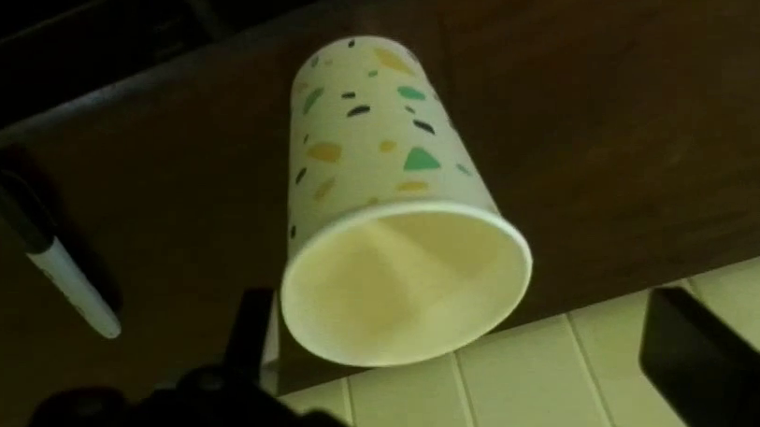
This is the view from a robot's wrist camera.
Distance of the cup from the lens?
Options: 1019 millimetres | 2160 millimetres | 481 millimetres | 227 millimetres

227 millimetres

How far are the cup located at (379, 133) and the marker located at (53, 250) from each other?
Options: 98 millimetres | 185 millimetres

185 millimetres

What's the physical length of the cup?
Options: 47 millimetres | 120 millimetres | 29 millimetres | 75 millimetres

120 millimetres

